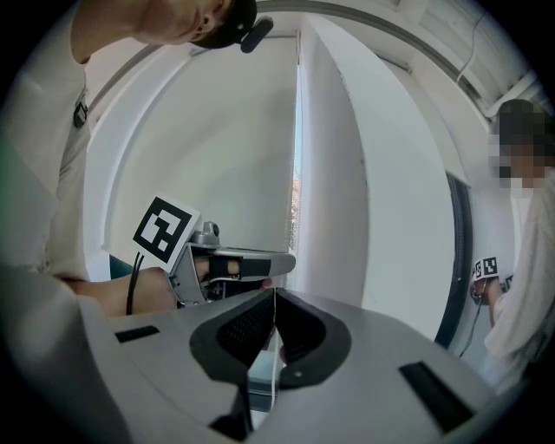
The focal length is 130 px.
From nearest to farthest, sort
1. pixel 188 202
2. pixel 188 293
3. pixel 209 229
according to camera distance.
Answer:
pixel 188 293 → pixel 209 229 → pixel 188 202

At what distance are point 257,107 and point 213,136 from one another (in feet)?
0.477

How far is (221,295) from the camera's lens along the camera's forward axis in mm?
139

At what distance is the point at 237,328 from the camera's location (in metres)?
0.062

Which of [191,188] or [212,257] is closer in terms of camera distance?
[212,257]

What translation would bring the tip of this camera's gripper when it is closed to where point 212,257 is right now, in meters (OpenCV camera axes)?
(-0.062, -0.017, 0.019)

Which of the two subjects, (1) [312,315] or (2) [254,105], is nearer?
(1) [312,315]

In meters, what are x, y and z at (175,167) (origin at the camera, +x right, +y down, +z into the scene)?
(-0.272, -0.148, 0.281)

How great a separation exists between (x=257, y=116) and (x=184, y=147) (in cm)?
21.8

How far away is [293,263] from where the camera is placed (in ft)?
0.527

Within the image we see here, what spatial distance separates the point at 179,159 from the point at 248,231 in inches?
11.11

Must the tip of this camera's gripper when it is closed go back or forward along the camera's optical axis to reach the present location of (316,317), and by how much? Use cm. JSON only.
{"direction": "back", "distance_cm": 4.5}

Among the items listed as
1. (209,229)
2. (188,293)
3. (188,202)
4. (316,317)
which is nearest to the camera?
(316,317)

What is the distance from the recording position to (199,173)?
0.274 meters

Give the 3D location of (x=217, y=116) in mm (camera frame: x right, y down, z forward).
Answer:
(-173, -306, 293)

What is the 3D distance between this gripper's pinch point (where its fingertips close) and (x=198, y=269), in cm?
7.6

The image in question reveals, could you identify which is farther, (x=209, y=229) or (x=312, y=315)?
(x=209, y=229)

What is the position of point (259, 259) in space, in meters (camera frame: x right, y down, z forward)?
(-0.019, 0.039, 0.135)

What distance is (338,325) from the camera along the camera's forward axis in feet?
0.172

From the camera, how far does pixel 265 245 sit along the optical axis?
0.810 ft

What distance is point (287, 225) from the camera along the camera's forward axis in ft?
0.806

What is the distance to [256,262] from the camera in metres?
0.133

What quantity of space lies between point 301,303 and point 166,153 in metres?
0.484

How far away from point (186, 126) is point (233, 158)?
23.2 cm

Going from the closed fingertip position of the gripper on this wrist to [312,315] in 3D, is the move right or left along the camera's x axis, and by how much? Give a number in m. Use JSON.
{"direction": "right", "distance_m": 0.027}

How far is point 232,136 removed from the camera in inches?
11.06

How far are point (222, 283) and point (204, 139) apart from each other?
0.354m
